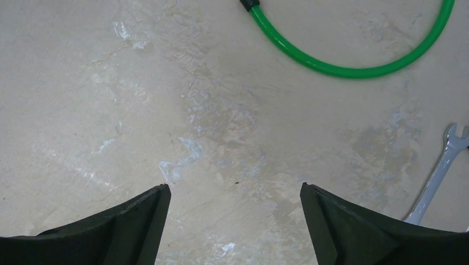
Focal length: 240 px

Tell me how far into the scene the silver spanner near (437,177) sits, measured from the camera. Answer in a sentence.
The silver spanner near (437,177) has a depth from the camera of 11.6 in.
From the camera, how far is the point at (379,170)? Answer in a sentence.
The range from the camera to the point at (379,170) is 11.6 in.
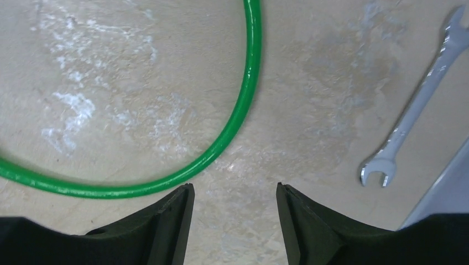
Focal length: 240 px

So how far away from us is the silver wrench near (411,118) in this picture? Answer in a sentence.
The camera is separated from the silver wrench near (411,118) by 8.6 in.
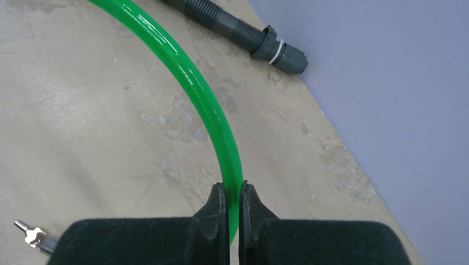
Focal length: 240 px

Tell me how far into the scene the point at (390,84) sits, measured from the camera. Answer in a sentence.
The point at (390,84) appears at a camera distance of 15.7 in.
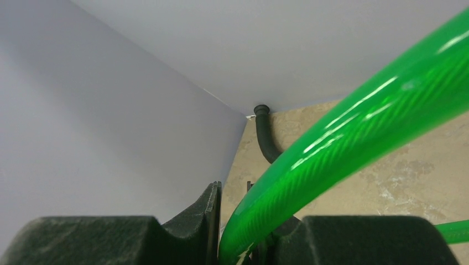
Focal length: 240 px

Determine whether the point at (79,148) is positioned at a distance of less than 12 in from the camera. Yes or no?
No.
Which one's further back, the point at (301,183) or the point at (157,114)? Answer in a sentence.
Between the point at (157,114) and the point at (301,183), the one that lies farther from the camera is the point at (157,114).
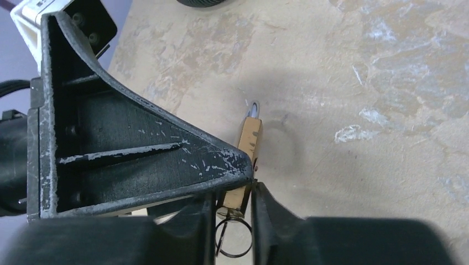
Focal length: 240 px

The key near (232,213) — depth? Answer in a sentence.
The distance between the lens and the key near (232,213) is 4.6 in.
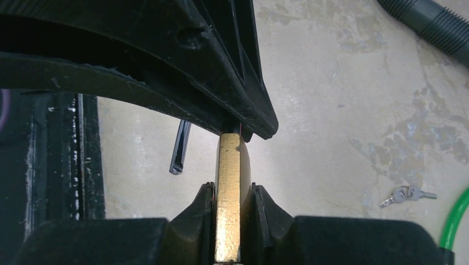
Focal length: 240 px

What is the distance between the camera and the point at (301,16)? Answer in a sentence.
The point at (301,16) has a depth from the camera of 16.5 in.
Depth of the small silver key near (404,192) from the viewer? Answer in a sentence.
Along the camera's viewing axis, the small silver key near (404,192) is 12.9 in out.
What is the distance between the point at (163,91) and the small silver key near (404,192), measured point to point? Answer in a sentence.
The estimated distance from the small silver key near (404,192) to the point at (163,91) is 14.3 in.
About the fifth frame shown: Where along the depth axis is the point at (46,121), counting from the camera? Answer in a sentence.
The estimated depth of the point at (46,121) from the camera is 3.8 in.
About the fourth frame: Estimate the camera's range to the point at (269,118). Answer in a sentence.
The distance from the camera to the point at (269,118) is 32.9 in.
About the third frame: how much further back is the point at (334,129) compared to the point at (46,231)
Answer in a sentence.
The depth of the point at (334,129) exceeds that of the point at (46,231) by 8.8 in.
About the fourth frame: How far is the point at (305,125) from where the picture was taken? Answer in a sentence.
From where the picture was taken, the point at (305,125) is about 27.0 in away.
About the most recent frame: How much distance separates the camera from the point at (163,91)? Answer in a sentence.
Relative to the camera, the point at (163,91) sits at a depth of 3.4 in.
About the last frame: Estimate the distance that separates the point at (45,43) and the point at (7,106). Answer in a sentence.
The real-world distance between the point at (45,43) and the point at (7,106) is approximately 17.2 in.
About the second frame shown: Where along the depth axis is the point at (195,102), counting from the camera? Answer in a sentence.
The point at (195,102) has a depth from the camera of 8.1 in.
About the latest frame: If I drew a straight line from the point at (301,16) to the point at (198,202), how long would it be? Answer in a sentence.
As the crow flies, the point at (301,16) to the point at (198,202) is 16.2 in.
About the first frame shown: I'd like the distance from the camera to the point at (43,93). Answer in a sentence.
The range from the camera to the point at (43,93) is 10.8 in.
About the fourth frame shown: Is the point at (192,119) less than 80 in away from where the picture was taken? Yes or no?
Yes.
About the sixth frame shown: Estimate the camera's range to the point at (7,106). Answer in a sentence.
In camera coordinates, the point at (7,106) has a depth of 14.4 in.
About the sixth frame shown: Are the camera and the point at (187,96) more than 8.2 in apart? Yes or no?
No.
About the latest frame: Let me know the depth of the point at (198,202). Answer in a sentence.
The point at (198,202) has a depth from the camera of 4.3 in.
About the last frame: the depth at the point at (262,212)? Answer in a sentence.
The z-distance from the camera to the point at (262,212) is 3.7 in.
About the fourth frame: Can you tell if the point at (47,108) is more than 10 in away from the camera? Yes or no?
Yes.
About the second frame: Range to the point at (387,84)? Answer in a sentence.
From the lens, the point at (387,84) is about 8.3 in away.
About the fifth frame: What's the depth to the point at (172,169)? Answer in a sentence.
The camera's distance to the point at (172,169) comes out to 4.2 in.
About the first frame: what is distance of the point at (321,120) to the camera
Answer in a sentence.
The point at (321,120) lies at roughly 11.4 in from the camera.
